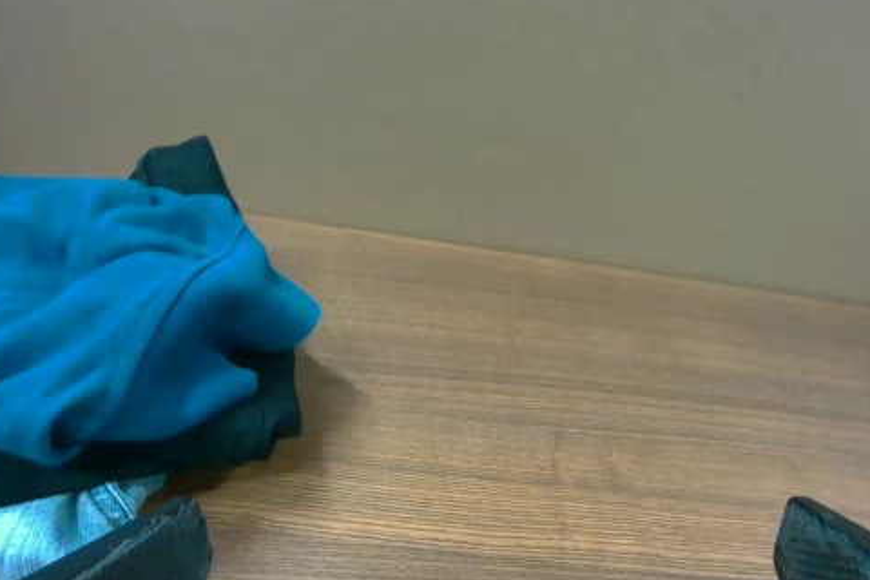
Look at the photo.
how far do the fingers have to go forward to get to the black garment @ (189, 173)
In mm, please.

About 307 millimetres

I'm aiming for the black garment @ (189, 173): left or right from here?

Left

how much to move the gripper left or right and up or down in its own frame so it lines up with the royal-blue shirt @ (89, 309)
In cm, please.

Left: 17.1 centimetres; down: 3.2 centimetres

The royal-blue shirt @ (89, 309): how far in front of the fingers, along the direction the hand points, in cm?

About 15.1 centimetres

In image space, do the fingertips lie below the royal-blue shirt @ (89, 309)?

Yes

